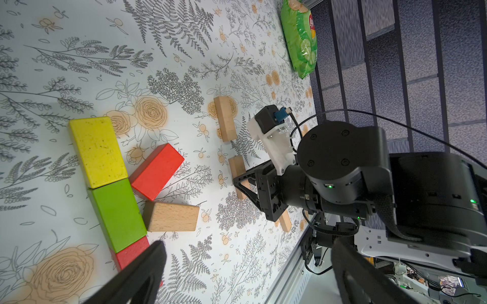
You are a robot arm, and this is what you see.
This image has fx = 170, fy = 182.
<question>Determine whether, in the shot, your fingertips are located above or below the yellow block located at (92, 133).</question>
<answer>below</answer>
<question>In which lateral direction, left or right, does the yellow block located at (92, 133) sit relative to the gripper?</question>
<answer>left</answer>
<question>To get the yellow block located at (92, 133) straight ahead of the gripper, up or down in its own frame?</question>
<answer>up</answer>
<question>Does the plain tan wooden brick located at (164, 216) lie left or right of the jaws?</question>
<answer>left</answer>
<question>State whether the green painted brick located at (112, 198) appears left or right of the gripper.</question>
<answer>left</answer>
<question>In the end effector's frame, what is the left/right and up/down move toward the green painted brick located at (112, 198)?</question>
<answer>5.0 inches to the left; 0.9 inches down</answer>
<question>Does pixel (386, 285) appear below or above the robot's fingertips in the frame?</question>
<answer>below</answer>
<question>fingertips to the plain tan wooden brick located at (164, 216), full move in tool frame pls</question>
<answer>3.6 inches to the left; 2.5 inches down; 3.2 inches forward</answer>
